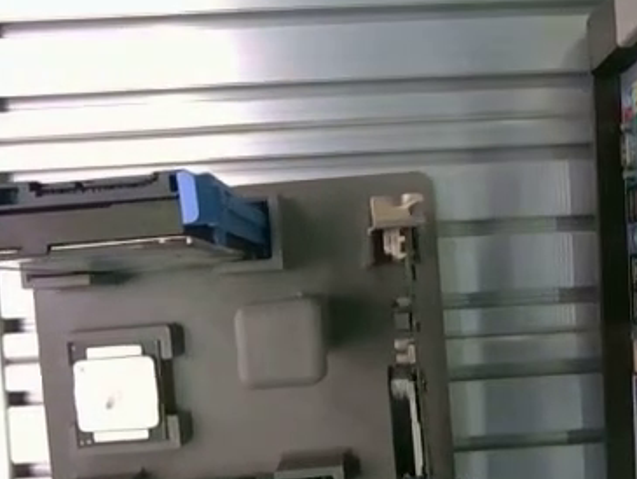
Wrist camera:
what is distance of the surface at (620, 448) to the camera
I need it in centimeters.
Approx. 34.3 centimeters.
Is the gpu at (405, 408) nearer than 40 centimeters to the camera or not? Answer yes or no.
Yes.
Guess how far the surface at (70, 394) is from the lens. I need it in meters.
Approx. 0.378 meters.
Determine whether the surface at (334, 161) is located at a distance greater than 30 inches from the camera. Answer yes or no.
No.
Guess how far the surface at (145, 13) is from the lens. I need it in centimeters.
Approx. 39.9 centimeters.
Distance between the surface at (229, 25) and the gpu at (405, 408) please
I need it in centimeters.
Approx. 23.1 centimeters.
